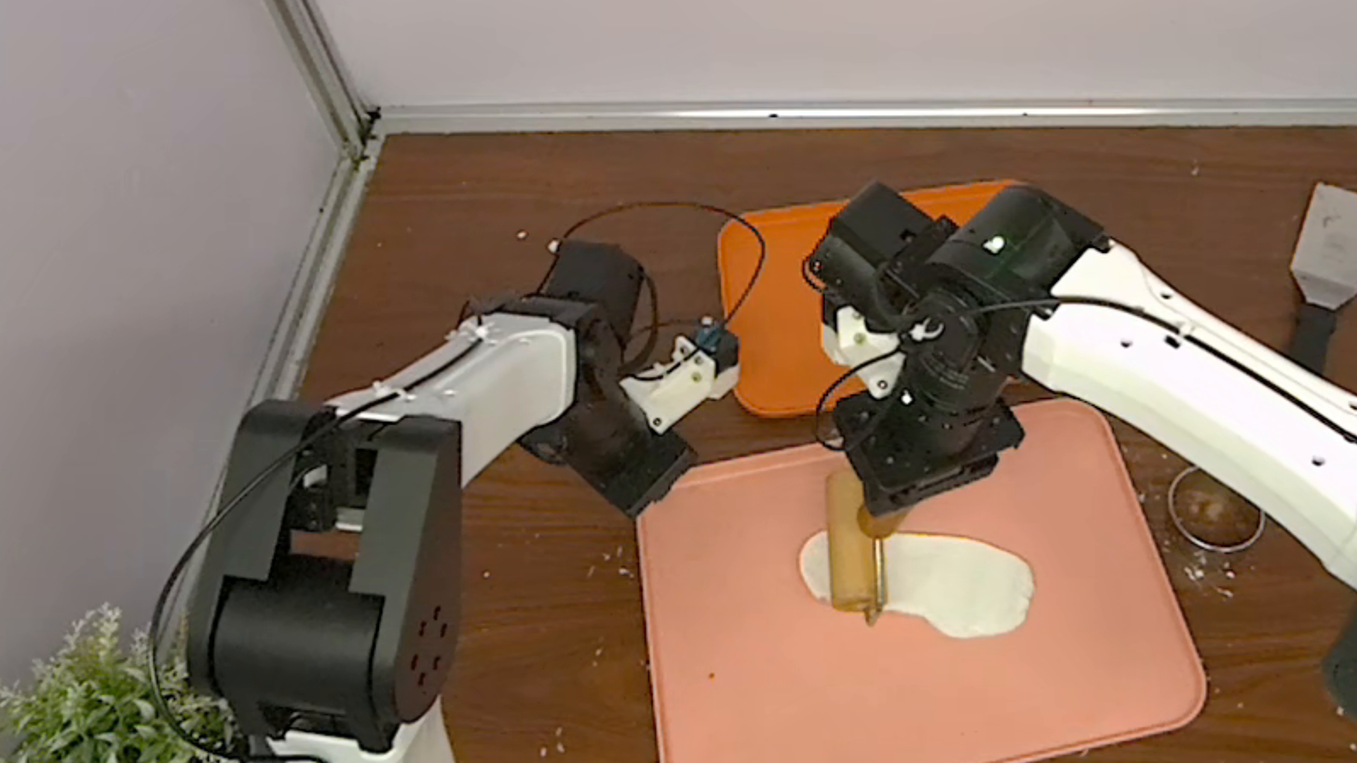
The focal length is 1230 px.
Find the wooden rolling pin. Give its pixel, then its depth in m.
(852, 568), 0.858 m
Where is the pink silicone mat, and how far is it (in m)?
(737, 638), 0.901 m
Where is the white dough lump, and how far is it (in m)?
(975, 592), 0.910 m
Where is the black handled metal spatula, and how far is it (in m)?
(1330, 262), 1.124 m
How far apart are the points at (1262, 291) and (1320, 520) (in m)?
0.611
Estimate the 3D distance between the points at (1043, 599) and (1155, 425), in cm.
38.9
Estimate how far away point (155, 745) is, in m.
0.694
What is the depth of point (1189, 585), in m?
0.915
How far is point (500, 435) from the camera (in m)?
0.651
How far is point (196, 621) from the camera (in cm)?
50.6
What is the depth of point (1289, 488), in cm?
52.1
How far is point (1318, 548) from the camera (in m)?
0.525
